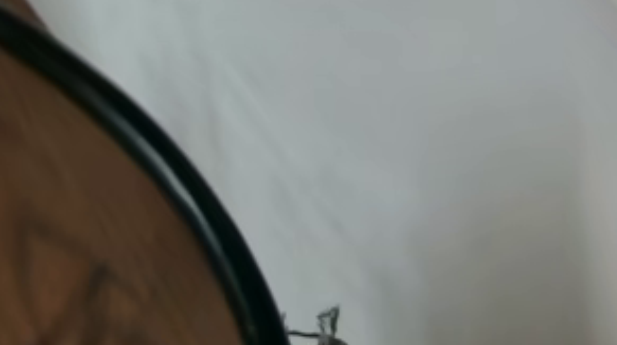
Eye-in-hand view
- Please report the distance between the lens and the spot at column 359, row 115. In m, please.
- 0.358 metres from the camera.
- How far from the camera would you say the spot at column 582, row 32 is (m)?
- Close to 0.260 metres.
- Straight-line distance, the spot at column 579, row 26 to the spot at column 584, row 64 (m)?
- Just about 0.015 metres.
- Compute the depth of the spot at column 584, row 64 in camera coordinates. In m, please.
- Approximately 0.265 metres.
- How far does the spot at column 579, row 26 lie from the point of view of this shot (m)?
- I'd estimate 0.259 metres.
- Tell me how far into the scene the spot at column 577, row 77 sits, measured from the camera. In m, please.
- Close to 0.269 metres.
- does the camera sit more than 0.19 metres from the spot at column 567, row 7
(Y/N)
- Y
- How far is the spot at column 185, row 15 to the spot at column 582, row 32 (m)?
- approx 0.246 metres
